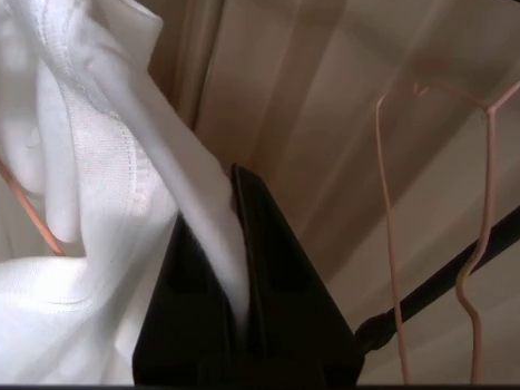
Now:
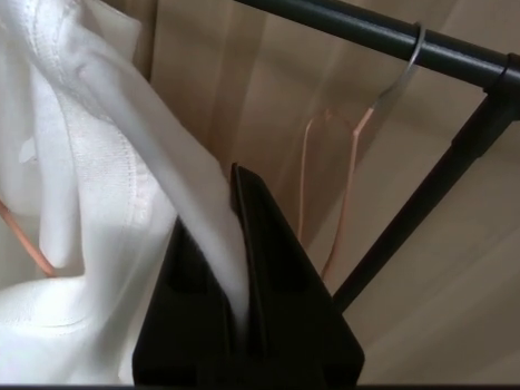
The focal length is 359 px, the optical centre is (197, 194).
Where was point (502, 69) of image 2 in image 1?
out of view
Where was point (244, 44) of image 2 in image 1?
[322, 12]
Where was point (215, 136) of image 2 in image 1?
[276, 113]
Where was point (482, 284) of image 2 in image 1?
out of view
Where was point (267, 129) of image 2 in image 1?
[338, 106]
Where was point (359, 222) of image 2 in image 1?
[432, 208]
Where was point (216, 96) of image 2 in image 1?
[282, 70]
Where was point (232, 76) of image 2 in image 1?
[303, 48]
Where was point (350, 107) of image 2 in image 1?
[438, 82]
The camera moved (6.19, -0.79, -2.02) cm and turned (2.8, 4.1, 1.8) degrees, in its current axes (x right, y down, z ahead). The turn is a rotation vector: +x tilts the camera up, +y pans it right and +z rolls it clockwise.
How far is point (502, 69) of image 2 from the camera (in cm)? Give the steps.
Match in image 1: out of view, so can't triangulate
Depth by eye ≈ 21.0 cm
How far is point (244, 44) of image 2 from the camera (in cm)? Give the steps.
Match in image 1: (322, 12)
Lens distortion: small
Without the rotation = (322, 12) rotated by (-2.8, -4.1, -1.8) degrees = (286, 34)
Disparity in x = 286 − 244 = 42 px
Pixels from centre = 286 − 197 = 89 px
Depth = (focal length × move right − pixels from centre × move ahead) ÷ disparity = (359 × 6.19 − 89 × (-2.02)) ÷ 42 = (2222.21 − (-179.78)) ÷ 42 = 2401.99 ÷ 42 = 57.2 cm
